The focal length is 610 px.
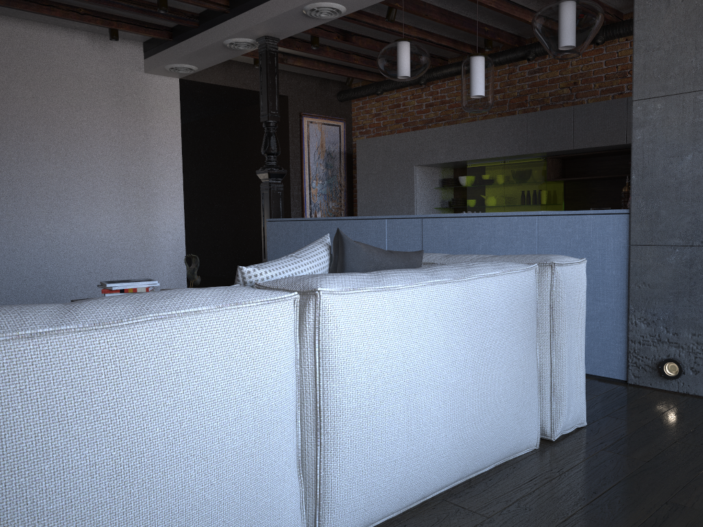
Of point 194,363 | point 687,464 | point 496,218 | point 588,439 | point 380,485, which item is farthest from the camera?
point 496,218

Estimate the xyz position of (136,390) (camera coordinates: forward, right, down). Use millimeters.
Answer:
(1104, -389, 224)

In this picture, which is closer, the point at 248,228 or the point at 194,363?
the point at 194,363

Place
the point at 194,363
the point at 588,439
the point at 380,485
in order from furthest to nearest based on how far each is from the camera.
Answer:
the point at 588,439
the point at 380,485
the point at 194,363

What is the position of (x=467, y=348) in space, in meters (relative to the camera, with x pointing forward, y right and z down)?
(1.77, 0.34, 0.24)

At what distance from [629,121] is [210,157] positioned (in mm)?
6093

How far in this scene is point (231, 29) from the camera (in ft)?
17.1

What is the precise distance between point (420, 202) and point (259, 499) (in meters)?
5.84

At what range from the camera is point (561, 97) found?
20.5ft

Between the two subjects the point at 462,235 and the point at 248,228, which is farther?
the point at 248,228

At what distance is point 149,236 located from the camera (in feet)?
21.5

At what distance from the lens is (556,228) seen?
3156mm

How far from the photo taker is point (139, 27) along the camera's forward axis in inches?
225

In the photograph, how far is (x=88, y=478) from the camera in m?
1.03

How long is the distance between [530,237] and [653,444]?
1.37m

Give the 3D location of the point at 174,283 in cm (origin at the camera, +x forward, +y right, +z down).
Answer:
(679, -197, 18)

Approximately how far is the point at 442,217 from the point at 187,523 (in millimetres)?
2806

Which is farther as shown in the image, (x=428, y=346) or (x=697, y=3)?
(x=697, y=3)

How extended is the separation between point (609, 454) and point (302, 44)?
543 cm

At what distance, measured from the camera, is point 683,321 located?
8.95ft

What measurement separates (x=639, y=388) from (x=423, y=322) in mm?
1710

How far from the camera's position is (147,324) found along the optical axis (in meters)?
1.15

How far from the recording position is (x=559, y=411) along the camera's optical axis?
220 cm
